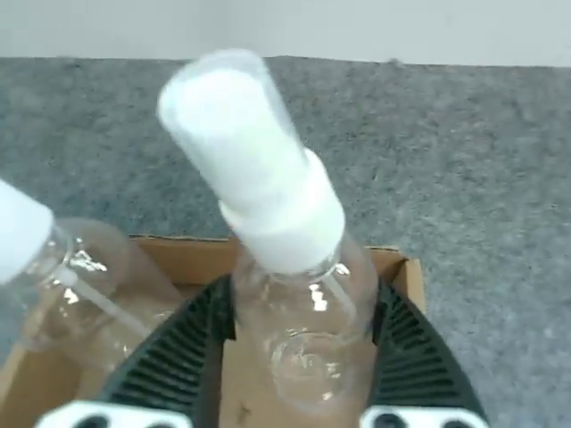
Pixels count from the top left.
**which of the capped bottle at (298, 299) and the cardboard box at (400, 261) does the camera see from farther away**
The cardboard box.

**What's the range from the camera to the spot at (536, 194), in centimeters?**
21.3 centimeters.

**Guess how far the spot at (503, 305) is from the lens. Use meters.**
0.186 meters.

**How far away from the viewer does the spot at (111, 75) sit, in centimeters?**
29.2 centimeters.

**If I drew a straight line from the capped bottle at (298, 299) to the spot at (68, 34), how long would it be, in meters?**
0.296 meters.

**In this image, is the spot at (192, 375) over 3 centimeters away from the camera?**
Yes.

